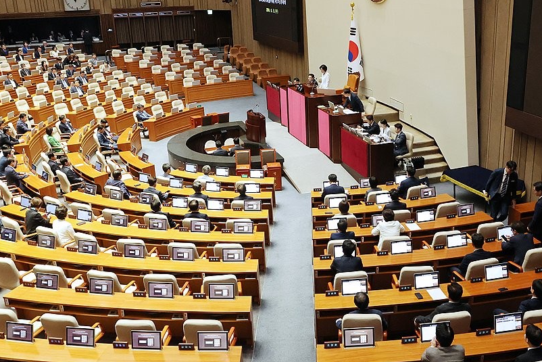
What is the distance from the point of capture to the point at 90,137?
48.7 feet

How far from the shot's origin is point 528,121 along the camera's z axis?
29.8 ft

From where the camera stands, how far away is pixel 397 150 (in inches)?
466

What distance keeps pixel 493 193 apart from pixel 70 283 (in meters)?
6.30

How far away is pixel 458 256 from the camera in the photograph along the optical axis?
6970 millimetres

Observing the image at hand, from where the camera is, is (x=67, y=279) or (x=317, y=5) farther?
(x=317, y=5)

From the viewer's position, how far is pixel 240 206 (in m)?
9.60

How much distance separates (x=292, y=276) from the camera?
8.18 m

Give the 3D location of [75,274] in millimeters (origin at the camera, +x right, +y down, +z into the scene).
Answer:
(-2498, 1193, 7747)

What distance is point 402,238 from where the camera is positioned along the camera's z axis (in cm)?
728

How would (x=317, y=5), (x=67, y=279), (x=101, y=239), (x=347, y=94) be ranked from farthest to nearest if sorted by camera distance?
(x=317, y=5), (x=347, y=94), (x=101, y=239), (x=67, y=279)

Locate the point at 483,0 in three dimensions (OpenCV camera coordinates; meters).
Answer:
(3.87, -3.29, 10.31)

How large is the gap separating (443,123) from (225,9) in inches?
690

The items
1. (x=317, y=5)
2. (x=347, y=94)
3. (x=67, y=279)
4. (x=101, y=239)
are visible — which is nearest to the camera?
(x=67, y=279)

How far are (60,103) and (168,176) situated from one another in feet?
23.6

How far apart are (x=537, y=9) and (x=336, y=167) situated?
5318mm

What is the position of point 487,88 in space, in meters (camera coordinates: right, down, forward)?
(3.99, -1.71, 10.45)

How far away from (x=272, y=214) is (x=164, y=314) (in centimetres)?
415

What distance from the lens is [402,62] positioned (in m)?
12.8

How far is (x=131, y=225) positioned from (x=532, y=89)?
6.56 meters

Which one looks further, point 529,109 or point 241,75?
point 241,75

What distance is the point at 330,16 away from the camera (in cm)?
1615

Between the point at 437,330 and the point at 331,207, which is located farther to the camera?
the point at 331,207
